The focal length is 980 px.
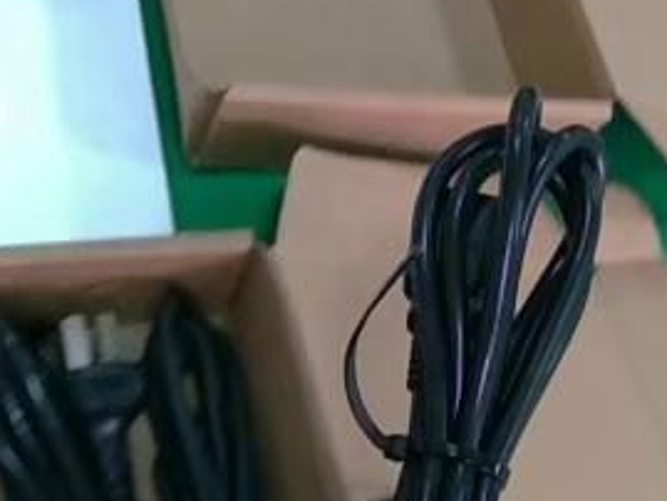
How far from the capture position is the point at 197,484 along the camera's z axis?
0.308 metres

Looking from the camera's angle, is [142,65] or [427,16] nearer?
[142,65]

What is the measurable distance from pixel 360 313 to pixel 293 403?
0.042 metres

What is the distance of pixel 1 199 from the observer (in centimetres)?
36.8

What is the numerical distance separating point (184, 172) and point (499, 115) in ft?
0.428

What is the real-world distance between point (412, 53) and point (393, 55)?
0.011 metres

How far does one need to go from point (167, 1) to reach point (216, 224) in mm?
92

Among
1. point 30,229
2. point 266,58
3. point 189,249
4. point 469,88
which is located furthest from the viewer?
point 469,88

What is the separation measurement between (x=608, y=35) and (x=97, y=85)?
23.1 cm

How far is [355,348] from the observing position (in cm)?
32.9

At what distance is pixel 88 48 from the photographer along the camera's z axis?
1.345 feet

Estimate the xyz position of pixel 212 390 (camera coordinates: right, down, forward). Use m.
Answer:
(-0.040, 0.046, 0.324)

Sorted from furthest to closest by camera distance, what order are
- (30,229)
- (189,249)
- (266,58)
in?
(266,58)
(30,229)
(189,249)

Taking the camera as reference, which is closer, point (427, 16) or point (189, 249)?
point (189, 249)

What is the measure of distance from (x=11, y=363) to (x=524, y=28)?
0.983 ft

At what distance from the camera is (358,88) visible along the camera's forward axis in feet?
1.468

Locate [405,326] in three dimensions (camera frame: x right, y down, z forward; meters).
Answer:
(0.026, 0.027, 0.348)

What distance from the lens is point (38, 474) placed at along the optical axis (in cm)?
28.7

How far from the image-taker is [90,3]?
42.0cm

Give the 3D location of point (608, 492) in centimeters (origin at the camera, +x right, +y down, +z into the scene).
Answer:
(10.8, 9.5, 37.6)

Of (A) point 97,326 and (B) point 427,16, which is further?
(B) point 427,16

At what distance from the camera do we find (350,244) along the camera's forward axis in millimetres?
352

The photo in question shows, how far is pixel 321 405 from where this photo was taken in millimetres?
310
